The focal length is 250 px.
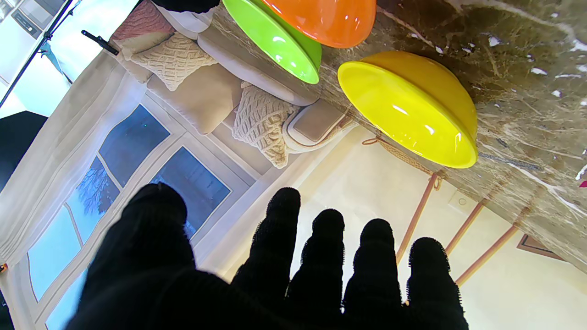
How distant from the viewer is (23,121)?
177.9 centimetres

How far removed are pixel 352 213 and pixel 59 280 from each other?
802 millimetres

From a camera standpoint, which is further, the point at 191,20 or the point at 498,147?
the point at 191,20

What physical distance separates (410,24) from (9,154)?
2.497m

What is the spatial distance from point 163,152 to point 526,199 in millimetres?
775

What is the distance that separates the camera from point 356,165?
560 mm

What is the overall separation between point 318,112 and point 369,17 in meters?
0.488

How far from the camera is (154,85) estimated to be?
0.797 meters

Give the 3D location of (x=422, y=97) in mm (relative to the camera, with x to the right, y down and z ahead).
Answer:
(84, -48, 169)

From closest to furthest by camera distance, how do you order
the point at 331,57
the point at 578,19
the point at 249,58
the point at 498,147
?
the point at 578,19
the point at 498,147
the point at 331,57
the point at 249,58

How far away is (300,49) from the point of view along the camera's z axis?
0.257 m

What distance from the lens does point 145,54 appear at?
83.1cm

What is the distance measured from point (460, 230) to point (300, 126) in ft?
1.326

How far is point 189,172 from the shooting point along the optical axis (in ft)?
2.148

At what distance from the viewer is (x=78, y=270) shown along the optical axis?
2.153ft

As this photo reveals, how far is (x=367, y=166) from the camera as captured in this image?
1.819ft

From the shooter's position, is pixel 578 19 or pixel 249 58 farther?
pixel 249 58

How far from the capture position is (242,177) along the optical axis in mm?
613

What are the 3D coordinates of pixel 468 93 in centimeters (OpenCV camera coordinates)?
(13.6, -6.0, 19.8)

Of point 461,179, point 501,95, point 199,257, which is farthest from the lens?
point 199,257

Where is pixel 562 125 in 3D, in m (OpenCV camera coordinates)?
(0.187, -0.031, 0.173)

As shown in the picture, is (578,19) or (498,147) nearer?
(578,19)

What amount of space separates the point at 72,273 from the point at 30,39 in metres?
2.114
